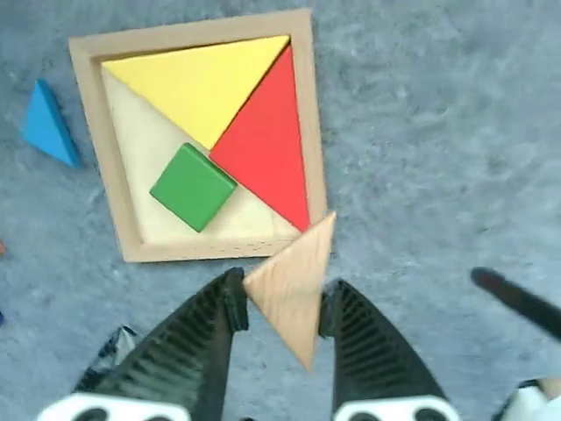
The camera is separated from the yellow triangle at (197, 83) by 0.20 m.
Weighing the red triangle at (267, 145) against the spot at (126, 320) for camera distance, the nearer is the red triangle at (267, 145).
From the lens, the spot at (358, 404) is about 0.08 m away.
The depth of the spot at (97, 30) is 0.20 m.
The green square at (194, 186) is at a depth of 0.21 m.
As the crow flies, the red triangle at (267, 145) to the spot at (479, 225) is 0.12 m.
